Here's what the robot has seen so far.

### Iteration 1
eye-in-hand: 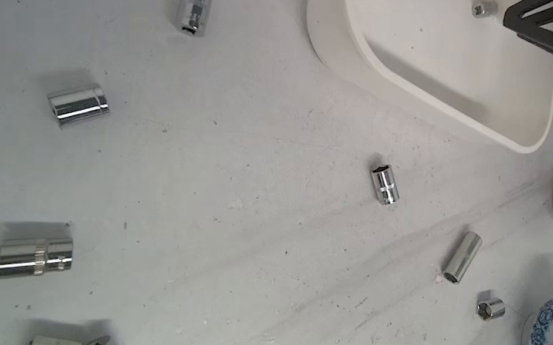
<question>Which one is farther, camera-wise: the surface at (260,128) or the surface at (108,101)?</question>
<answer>surface at (260,128)</answer>
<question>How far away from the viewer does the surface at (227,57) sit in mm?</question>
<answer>248</answer>
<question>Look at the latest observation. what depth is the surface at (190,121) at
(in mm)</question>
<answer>241</answer>

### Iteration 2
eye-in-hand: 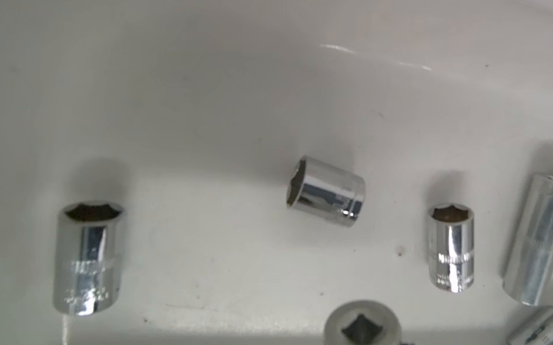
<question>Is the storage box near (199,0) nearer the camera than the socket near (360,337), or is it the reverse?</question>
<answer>socket</answer>
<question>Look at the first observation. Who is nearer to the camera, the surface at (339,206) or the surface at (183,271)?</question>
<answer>surface at (183,271)</answer>

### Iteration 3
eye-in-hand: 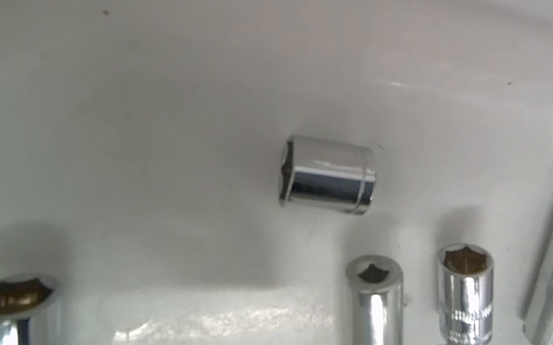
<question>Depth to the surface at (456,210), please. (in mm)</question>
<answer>113</answer>
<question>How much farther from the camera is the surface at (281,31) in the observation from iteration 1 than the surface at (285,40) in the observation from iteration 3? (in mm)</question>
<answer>172</answer>

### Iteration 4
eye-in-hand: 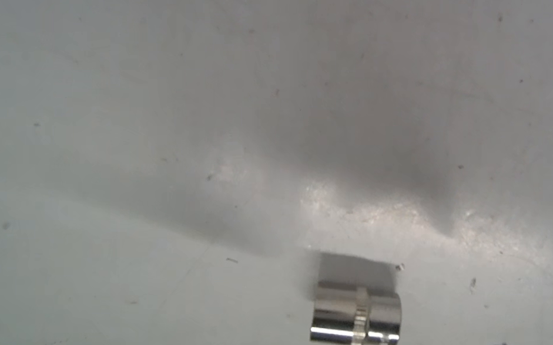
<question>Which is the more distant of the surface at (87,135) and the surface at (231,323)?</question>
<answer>surface at (231,323)</answer>
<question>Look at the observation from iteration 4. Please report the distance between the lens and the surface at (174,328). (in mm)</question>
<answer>142</answer>
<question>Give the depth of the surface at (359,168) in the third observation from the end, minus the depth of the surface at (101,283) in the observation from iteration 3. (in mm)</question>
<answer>27</answer>
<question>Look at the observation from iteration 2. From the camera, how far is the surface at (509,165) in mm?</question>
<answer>138</answer>
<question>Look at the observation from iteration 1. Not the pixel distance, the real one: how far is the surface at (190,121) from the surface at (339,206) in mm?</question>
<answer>124</answer>
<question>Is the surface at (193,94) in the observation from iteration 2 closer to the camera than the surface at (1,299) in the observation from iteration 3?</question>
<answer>No</answer>
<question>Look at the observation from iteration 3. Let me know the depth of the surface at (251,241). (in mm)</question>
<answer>106</answer>
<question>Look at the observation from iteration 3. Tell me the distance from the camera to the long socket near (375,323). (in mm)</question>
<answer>114</answer>
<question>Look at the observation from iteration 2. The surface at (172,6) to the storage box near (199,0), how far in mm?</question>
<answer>7</answer>
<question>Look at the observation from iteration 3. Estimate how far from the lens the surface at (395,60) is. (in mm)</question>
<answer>96</answer>
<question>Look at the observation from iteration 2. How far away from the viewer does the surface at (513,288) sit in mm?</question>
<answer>146</answer>
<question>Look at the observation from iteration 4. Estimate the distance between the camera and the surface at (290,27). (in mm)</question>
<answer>92</answer>
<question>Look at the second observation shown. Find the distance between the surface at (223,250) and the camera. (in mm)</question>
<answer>133</answer>
